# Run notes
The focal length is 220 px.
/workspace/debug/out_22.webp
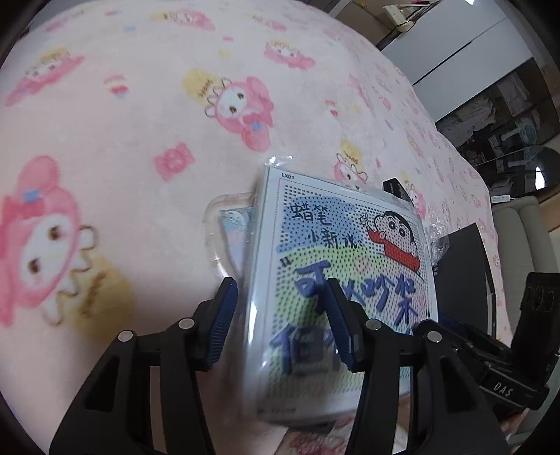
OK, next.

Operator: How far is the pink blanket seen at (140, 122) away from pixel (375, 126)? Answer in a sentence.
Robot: distance from the pink blanket seen at (140, 122) to pixel (375, 126) is roughly 33.7 cm
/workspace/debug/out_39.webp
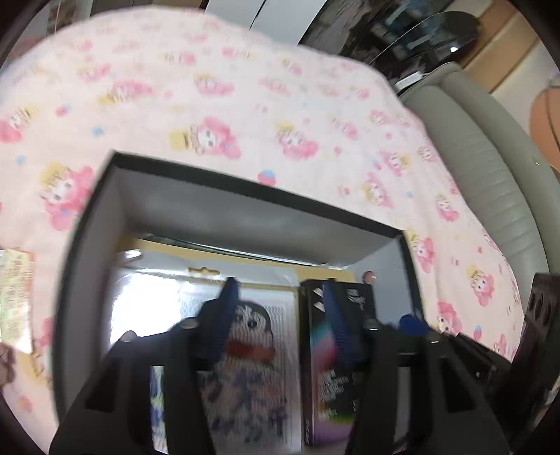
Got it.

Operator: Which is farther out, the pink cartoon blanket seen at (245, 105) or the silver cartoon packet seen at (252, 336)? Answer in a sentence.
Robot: Of the pink cartoon blanket seen at (245, 105) and the silver cartoon packet seen at (252, 336), the one with the larger depth is the pink cartoon blanket.
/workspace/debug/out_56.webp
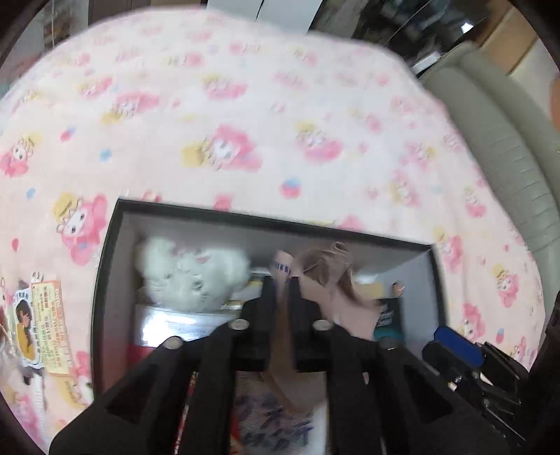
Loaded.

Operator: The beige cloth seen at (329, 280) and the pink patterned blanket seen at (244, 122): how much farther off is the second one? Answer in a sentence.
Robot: From the camera, the pink patterned blanket seen at (244, 122) is more distant than the beige cloth seen at (329, 280) by 14.0 cm.
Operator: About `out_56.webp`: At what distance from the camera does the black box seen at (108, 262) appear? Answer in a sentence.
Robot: The estimated depth of the black box seen at (108, 262) from the camera is 10.4 cm.
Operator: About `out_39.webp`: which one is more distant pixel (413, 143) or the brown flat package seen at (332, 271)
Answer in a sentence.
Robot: Of pixel (413, 143) and the brown flat package seen at (332, 271), the camera is farther from pixel (413, 143).
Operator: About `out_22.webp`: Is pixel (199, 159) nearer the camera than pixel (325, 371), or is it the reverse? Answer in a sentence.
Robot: Comparing pixel (199, 159) with pixel (325, 371), the nearer to the camera is pixel (325, 371).
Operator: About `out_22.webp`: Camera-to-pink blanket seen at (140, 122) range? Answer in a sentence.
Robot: The pink blanket seen at (140, 122) appears at a camera distance of 11.3 cm.
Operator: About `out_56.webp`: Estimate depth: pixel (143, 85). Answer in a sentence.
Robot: The camera's distance to pixel (143, 85) comes out to 27.6 cm.
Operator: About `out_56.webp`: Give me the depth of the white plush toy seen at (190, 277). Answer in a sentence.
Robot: The depth at the white plush toy seen at (190, 277) is 15.9 cm.
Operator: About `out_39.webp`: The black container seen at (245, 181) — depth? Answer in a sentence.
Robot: Looking through the camera, the black container seen at (245, 181) is about 15.2 cm away.
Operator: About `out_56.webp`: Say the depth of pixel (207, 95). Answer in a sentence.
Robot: The camera is separated from pixel (207, 95) by 30.7 cm.
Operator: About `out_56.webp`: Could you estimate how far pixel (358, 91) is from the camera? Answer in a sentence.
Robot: Pixel (358, 91) has a depth from the camera of 50.2 cm.
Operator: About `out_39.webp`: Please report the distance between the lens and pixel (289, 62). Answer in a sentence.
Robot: The range from the camera to pixel (289, 62) is 55.9 cm.
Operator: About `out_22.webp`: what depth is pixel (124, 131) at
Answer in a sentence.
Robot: The camera's distance to pixel (124, 131) comes out to 10.4 cm.
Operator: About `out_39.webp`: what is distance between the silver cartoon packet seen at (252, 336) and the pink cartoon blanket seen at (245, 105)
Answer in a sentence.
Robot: The distance separating the silver cartoon packet seen at (252, 336) and the pink cartoon blanket seen at (245, 105) is roughly 36.7 cm.
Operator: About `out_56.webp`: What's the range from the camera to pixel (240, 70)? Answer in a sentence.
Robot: Pixel (240, 70) is at a depth of 37.1 cm.
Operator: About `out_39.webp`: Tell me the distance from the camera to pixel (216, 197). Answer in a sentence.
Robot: The camera is separated from pixel (216, 197) by 16.2 cm.
